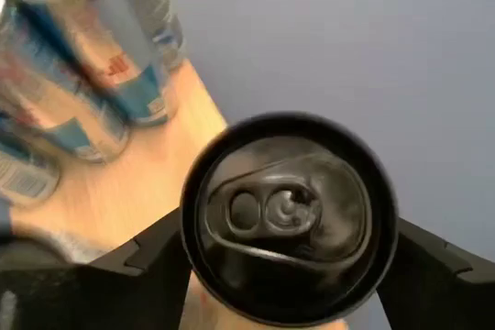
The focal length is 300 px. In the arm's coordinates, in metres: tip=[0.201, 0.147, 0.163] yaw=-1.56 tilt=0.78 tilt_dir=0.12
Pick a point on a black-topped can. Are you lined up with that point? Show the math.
Black-topped can: at (289, 215)
Going straight down, the gripper lands at: (283, 214)
Error right in the image ~ 0.002 m
Error up in the image ~ -0.009 m
Image right, in the arm's axes = (cos(yaw), sin(yaw)) = (cos(-1.56), sin(-1.56)) = (0.011, -1.000)
Image up, in the arm's axes = (-sin(yaw), cos(yaw)) = (1.000, 0.011)
Move = error right * image right + error up * image up = 0.002 * (0.011, -1.000) + (-0.009) * (1.000, 0.011) = (-0.009, -0.002) m
New position = tip + move = (0.201, 0.147) + (-0.009, -0.002) = (0.192, 0.145) m
Distance to move = sqrt((-0.009)**2 + (-0.002)**2) = 0.009 m
Lined up (within 0.02 m)? 0.009 < 0.02, so yes
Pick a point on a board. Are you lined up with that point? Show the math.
Board: at (141, 174)
Going straight down, the gripper lands at: (283, 214)
Error right in the image ~ -0.117 m
Error up in the image ~ 0.064 m
Image right, in the arm's axes = (cos(yaw), sin(yaw)) = (cos(-1.56), sin(-1.56)) = (0.011, -1.000)
Image up, in the arm's axes = (-sin(yaw), cos(yaw)) = (1.000, 0.011)
Move = error right * image right + error up * image up = -0.117 * (0.011, -1.000) + 0.064 * (1.000, 0.011) = (0.063, 0.118) m
New position = tip + move = (0.201, 0.147) + (0.063, 0.118) = (0.264, 0.265) m
Distance to move = sqrt(0.063**2 + 0.118**2) = 0.134 m
Lined up (within 0.02 m)? 0.134 >= 0.02, so no
